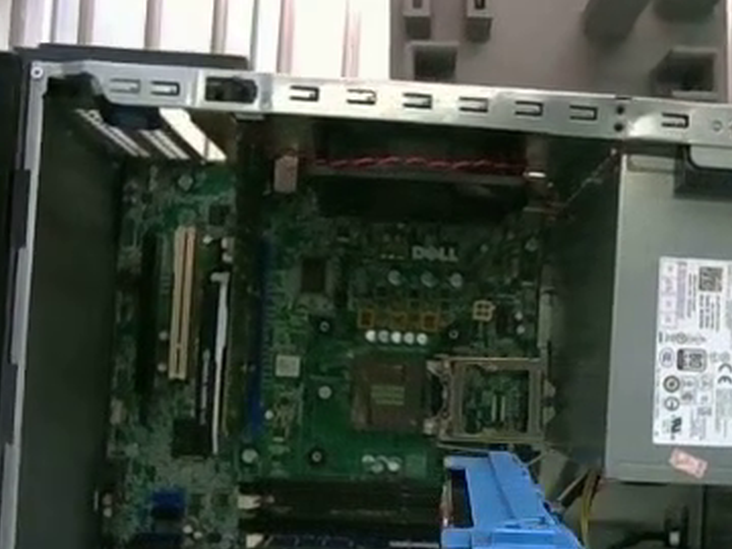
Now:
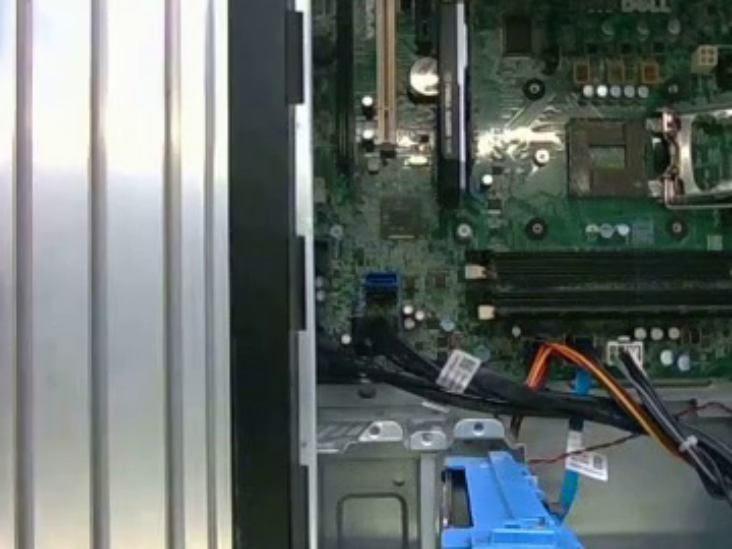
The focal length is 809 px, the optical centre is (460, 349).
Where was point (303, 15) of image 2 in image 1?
[17, 366]
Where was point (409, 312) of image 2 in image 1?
[188, 531]
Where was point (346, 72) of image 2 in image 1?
[150, 301]
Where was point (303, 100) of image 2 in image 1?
[11, 442]
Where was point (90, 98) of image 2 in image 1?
out of view
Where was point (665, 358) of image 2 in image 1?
out of view
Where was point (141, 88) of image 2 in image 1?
out of view
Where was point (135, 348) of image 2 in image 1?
out of view
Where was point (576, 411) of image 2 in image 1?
out of view
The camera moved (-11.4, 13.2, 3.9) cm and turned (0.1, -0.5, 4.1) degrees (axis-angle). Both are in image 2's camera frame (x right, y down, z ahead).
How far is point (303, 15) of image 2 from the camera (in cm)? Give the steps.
Match in image 1: (17, 366)
Lens distortion: small
Without the rotation = (17, 366) rotated by (-0.1, 0.5, -4.1) degrees = (28, 399)
Disparity in y = 399 - 15 = 384 px
Pixels from centre = 399 - 349 = 50 px
Depth = (focal length * move down - pixels from centre * move ahead) / disparity = (809 * 13.2 - 50 * 3.9) / 384 = (10678.8 - 195) / 384 = 10483.8 / 384 = 27.3 cm
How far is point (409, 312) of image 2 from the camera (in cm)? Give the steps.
Match in image 1: (188, 531)
Lens distortion: small
Without the rotation = (188, 531) rotated by (-0.1, 0.5, -4.1) degrees = (209, 551)
Disparity in y = 551 - 312 = 239 px
Pixels from centre = 551 - 349 = 202 px
Depth = (focal length * move down - pixels from centre * move ahead) / disparity = (809 * 13.2 - 202 * 3.9) / 239 = (10678.8 - 787.8) / 239 = 9891 / 239 = 41.4 cm
